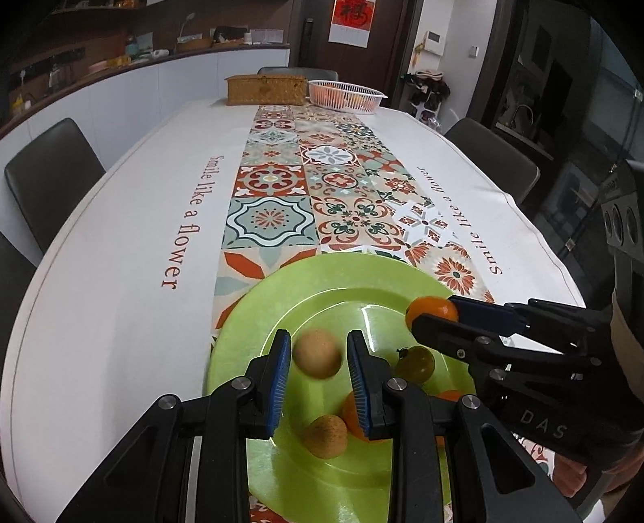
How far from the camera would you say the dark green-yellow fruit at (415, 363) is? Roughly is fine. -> ~149 mm
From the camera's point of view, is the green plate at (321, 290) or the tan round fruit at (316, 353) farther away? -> the green plate
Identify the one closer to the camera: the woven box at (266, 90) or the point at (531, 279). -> the point at (531, 279)
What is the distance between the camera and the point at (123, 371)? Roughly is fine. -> ~134 mm
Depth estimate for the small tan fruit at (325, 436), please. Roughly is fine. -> ~112 mm
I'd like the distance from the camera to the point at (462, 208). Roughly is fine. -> ~364 mm
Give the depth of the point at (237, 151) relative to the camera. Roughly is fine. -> ~388 mm
